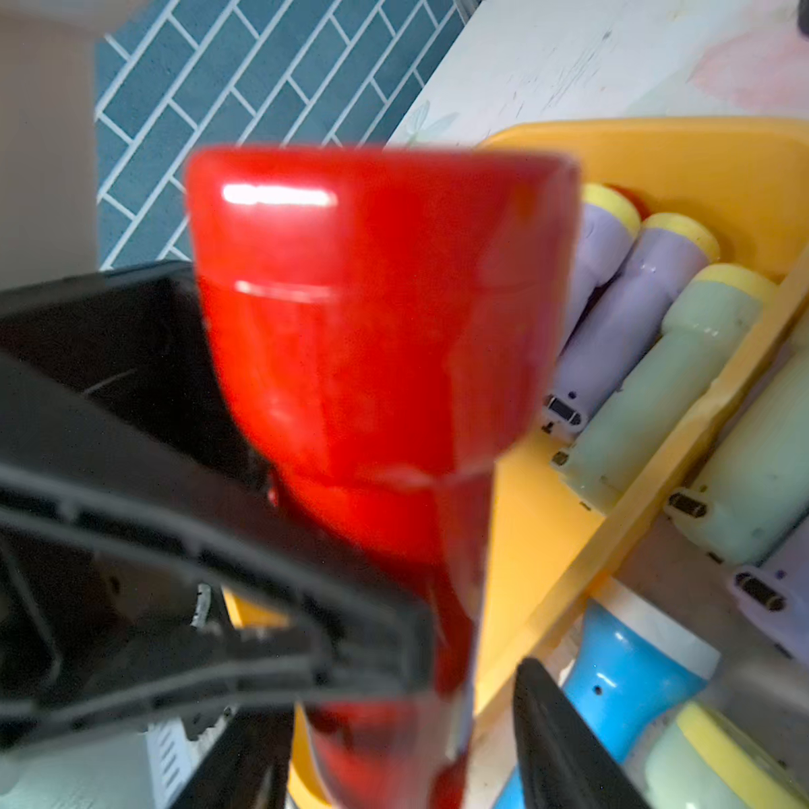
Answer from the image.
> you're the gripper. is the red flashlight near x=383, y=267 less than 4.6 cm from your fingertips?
No
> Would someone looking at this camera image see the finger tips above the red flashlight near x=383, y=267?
No
